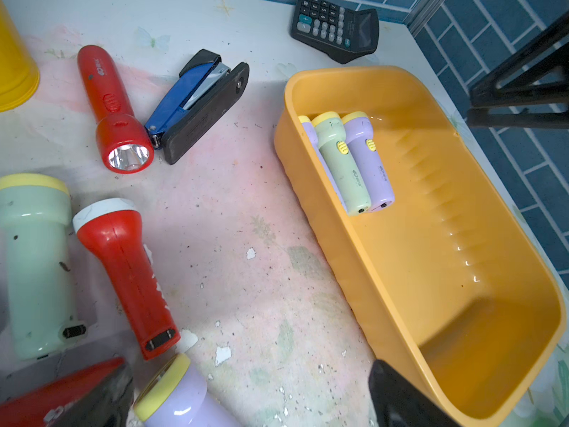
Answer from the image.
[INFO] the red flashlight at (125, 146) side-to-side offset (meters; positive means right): -0.112
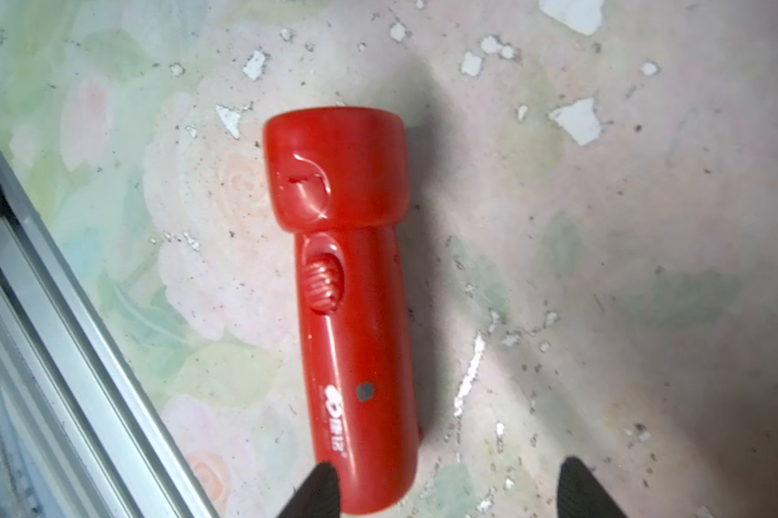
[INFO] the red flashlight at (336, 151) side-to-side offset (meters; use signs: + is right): -0.030
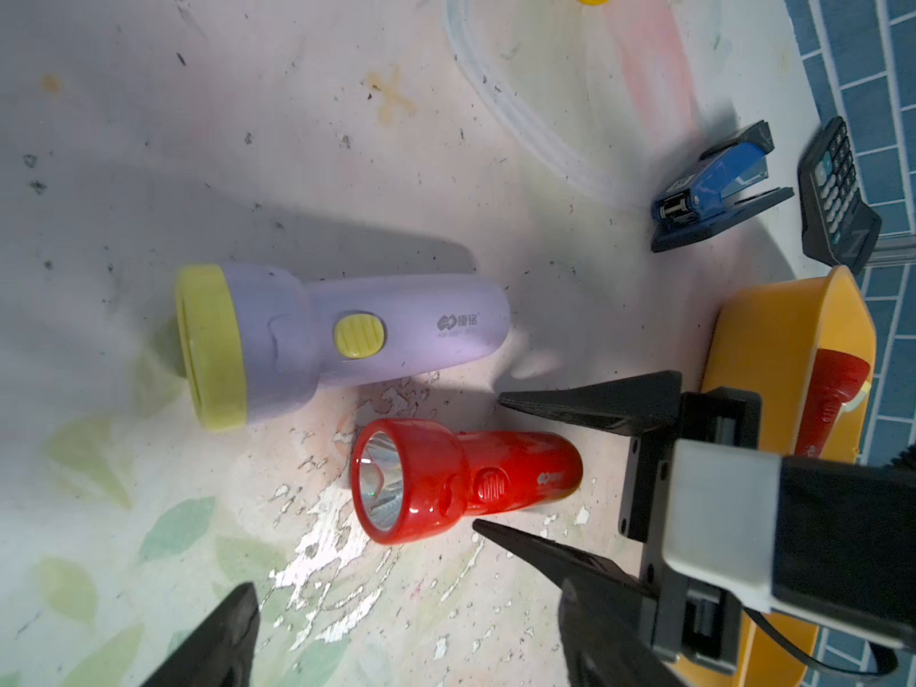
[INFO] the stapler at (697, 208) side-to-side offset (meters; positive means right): 0.193
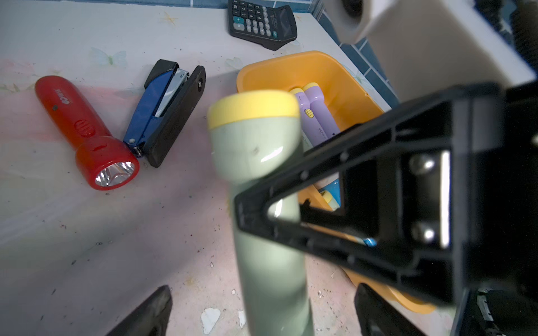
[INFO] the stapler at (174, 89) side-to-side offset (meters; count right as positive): -0.118
